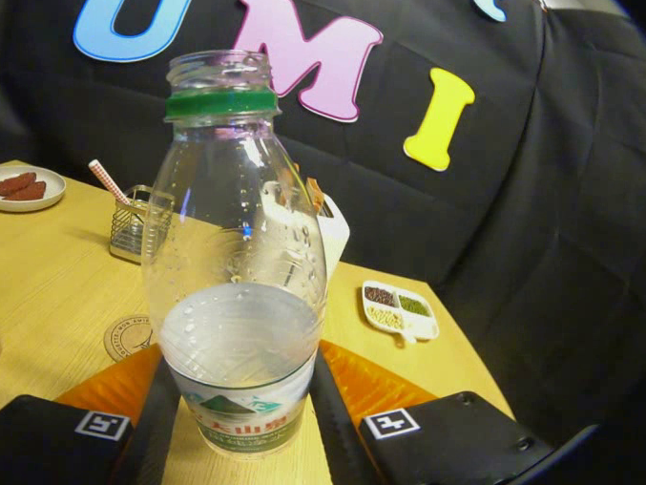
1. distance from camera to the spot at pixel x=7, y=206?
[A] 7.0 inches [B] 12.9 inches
[B] 12.9 inches
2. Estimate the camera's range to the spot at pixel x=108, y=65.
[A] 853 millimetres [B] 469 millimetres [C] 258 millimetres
[B] 469 millimetres
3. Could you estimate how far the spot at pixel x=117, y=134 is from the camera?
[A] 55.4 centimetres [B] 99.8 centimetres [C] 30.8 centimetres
[A] 55.4 centimetres
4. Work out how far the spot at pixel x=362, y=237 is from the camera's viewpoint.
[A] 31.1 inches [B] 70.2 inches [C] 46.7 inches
[A] 31.1 inches
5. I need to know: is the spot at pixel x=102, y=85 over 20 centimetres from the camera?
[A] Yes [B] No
[A] Yes
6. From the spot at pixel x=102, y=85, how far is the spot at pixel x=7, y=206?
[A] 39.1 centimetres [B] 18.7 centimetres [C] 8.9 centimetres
[A] 39.1 centimetres
